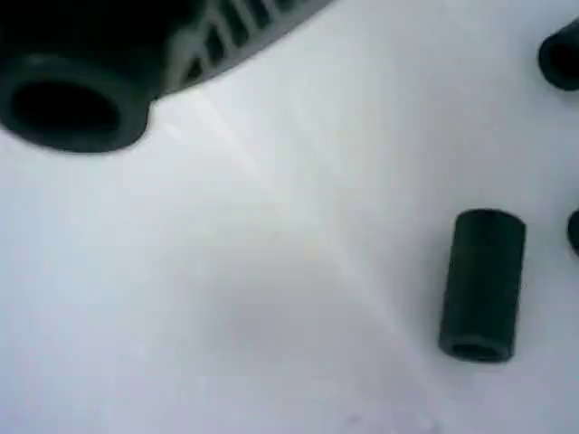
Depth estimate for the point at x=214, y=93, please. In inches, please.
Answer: 8.2 in
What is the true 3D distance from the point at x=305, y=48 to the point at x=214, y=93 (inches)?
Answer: 2.0 in
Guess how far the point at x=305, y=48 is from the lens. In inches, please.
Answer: 7.8 in
